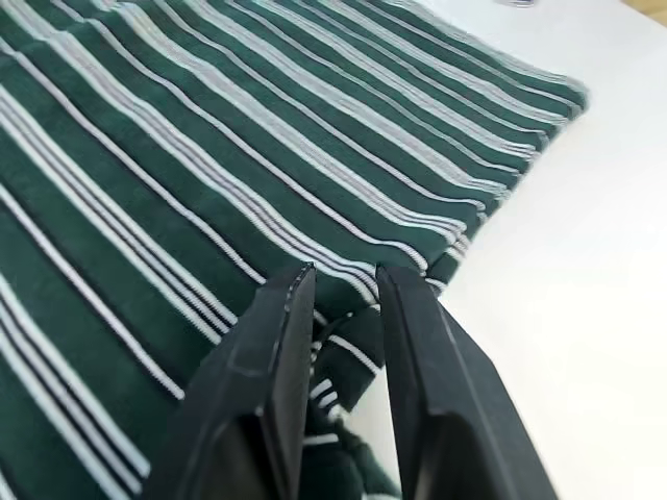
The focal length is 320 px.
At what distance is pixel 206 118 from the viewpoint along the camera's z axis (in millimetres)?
156

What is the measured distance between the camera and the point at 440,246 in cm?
13.1

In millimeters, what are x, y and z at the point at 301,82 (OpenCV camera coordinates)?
(-20, -102, 178)

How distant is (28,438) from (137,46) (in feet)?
0.62

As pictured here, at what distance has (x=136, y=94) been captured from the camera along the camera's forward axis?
0.16 metres

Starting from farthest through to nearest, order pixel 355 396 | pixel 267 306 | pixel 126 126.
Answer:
pixel 126 126 > pixel 355 396 > pixel 267 306

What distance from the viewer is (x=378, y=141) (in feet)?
0.53

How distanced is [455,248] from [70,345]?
14.5cm

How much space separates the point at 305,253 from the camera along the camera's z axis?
0.12 m

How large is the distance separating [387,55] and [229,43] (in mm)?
96

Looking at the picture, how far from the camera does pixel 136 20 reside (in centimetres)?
18.0

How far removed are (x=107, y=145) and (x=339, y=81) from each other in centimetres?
12.3

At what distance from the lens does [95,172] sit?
0.441 feet

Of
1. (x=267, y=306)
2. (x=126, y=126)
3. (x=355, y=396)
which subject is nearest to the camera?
(x=267, y=306)

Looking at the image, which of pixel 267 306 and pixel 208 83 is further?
pixel 208 83

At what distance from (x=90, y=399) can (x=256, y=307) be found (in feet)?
0.24

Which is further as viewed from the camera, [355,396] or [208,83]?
[208,83]

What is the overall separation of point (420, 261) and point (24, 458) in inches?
5.68

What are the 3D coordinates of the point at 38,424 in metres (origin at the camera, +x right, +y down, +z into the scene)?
(-0.093, 0.050, 0.097)

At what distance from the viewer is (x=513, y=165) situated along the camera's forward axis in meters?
0.17

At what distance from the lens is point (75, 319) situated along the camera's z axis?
0.353ft

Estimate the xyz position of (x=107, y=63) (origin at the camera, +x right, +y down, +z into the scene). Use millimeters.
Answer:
(-119, -104, 163)
